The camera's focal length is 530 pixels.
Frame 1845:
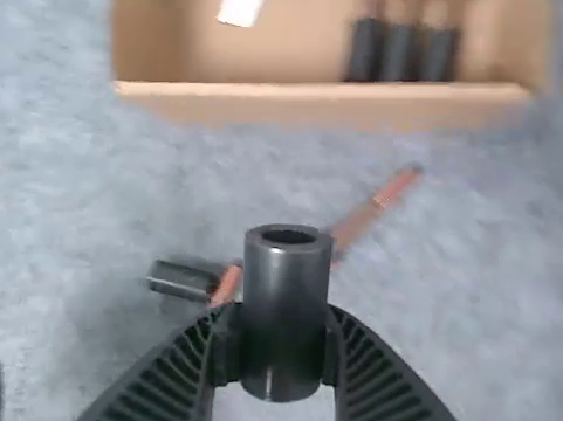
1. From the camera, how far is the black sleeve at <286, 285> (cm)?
11.3
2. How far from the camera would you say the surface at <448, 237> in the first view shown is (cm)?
28.5
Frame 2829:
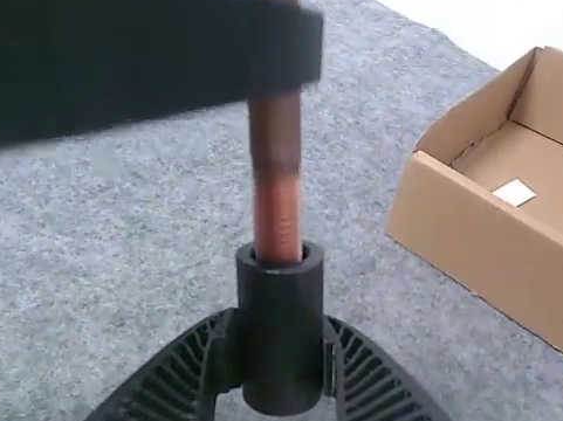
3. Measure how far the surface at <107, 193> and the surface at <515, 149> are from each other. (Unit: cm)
29.9
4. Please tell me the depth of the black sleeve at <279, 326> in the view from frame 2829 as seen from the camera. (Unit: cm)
11.8
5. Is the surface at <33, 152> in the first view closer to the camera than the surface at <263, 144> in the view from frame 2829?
no
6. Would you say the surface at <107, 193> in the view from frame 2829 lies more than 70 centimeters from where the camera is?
no
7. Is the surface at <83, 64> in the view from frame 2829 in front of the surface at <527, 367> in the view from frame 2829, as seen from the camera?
yes
